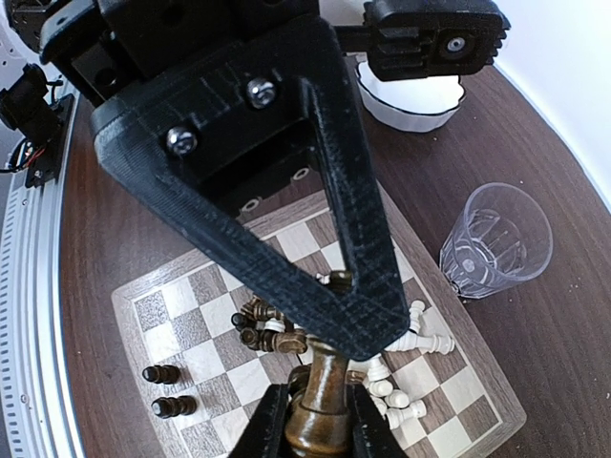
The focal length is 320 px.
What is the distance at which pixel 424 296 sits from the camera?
26.2cm

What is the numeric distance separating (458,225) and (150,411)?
11.71 inches

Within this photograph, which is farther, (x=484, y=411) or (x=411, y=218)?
(x=411, y=218)

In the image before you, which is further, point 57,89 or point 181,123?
point 57,89

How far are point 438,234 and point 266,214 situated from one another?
173 mm

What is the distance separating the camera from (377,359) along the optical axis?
0.752ft

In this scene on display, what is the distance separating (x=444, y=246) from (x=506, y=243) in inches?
2.42

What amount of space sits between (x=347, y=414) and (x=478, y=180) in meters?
0.344

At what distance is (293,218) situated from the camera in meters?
0.298

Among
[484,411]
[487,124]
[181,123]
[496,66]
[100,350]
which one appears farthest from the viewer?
[496,66]

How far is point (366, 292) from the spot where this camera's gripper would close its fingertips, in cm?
5.0

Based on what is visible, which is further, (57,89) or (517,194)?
(57,89)

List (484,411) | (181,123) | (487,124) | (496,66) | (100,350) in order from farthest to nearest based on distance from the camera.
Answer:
(496,66), (487,124), (100,350), (484,411), (181,123)

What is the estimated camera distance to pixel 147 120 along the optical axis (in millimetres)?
63

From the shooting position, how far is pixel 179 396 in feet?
0.737

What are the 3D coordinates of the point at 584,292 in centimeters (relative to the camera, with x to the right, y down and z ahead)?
(31.5, 7.6, 27.4)

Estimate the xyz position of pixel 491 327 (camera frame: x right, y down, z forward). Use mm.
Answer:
(173, 97, 267)

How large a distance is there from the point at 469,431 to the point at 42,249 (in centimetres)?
50.4

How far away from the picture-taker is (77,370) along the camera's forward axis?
25.5cm

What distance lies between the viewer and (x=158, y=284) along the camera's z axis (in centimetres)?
27.2

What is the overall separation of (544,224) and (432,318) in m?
0.123

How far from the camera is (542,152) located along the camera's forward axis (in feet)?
1.187

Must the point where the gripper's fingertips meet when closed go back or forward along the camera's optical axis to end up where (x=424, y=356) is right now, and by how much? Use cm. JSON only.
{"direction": "forward", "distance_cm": 14.6}

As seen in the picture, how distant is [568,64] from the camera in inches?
12.96

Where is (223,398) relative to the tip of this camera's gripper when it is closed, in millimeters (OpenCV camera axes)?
(-71, 83, 136)

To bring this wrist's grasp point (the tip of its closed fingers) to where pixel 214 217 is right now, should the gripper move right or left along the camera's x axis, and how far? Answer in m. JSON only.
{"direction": "left", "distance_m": 0.022}

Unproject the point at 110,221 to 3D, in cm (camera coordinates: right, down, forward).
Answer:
(-23.5, -0.5, 33.2)
